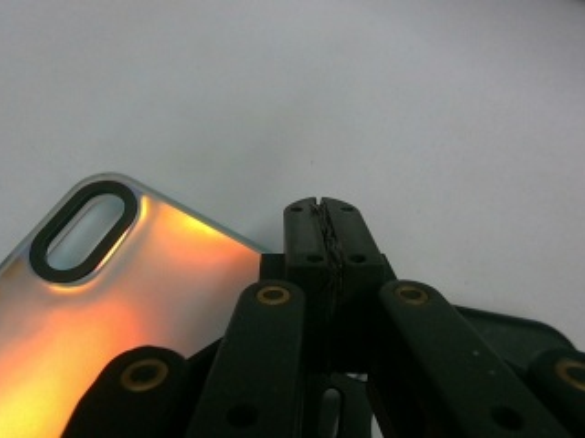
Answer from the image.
### I'd like the distance from the camera to the translucent orange-glowing phone case near (66, 329).
Approximately 10.5 centimeters.

